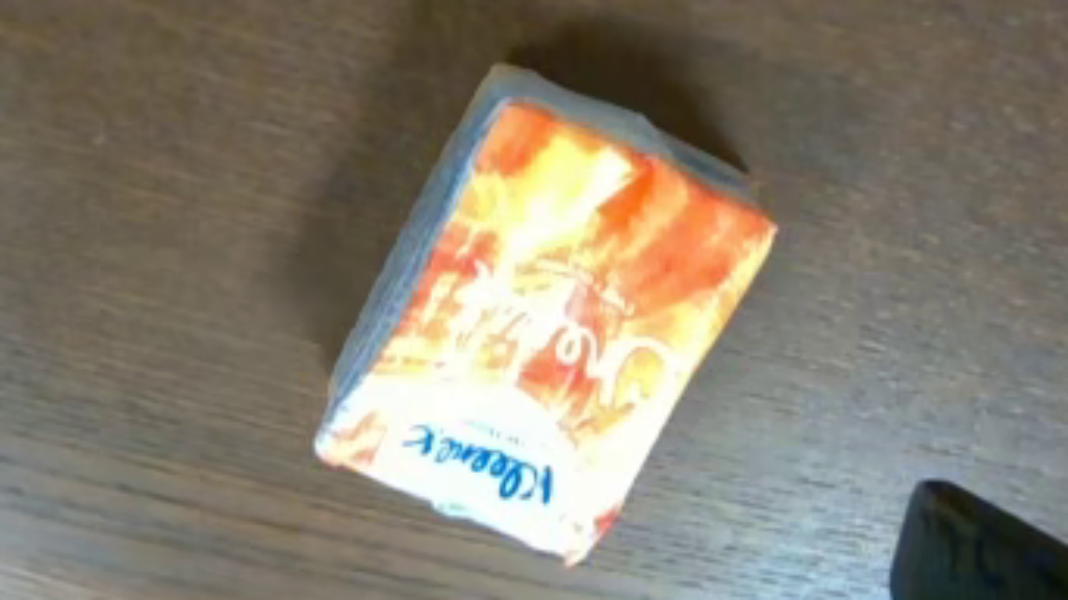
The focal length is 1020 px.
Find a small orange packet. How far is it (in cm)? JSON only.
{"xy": [582, 245], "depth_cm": 16.5}
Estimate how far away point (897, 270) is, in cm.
18.6
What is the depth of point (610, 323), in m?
0.169
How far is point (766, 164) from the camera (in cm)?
18.3
